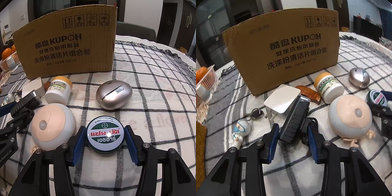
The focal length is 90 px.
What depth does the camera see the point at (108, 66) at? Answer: 19.5 centimeters.
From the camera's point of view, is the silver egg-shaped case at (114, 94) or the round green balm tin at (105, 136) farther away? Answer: The silver egg-shaped case.
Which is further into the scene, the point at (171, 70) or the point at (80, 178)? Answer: The point at (171, 70).
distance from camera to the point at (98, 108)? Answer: 14.7 centimeters.
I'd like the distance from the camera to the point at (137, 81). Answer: 18.9 centimeters.
